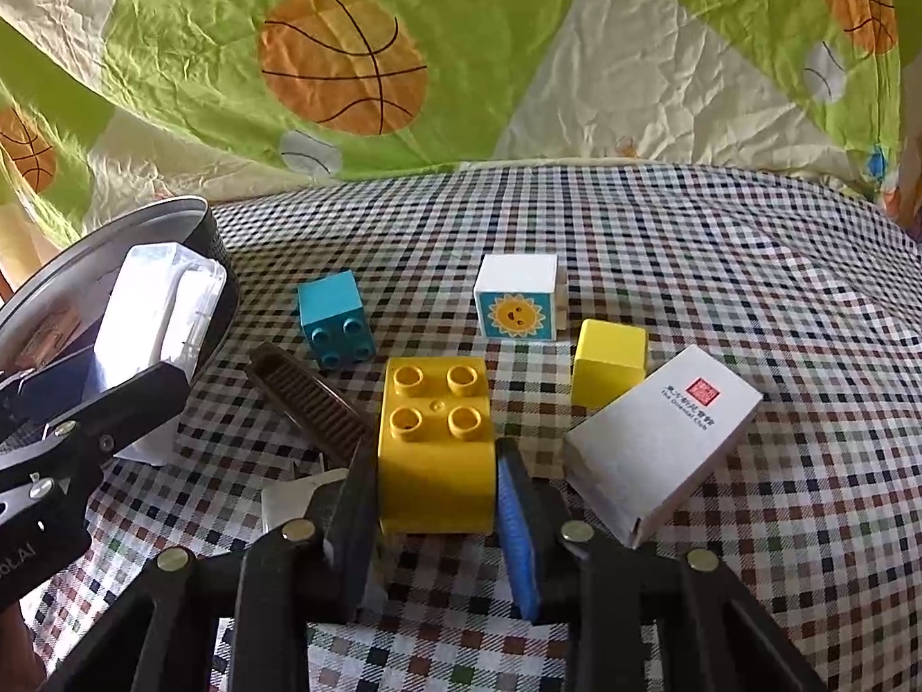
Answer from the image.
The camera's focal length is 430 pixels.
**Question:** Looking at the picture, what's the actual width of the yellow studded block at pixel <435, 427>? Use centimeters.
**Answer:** Probably around 3.1 cm.

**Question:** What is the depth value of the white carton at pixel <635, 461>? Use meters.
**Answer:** I'd say 0.122 m.

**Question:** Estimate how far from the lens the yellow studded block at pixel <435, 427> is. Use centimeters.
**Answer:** That's 11.5 cm.

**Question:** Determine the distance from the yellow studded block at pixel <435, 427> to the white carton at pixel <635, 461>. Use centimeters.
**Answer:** They're about 6.6 cm apart.

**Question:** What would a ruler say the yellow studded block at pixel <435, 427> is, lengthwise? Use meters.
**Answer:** Roughly 0.052 m.

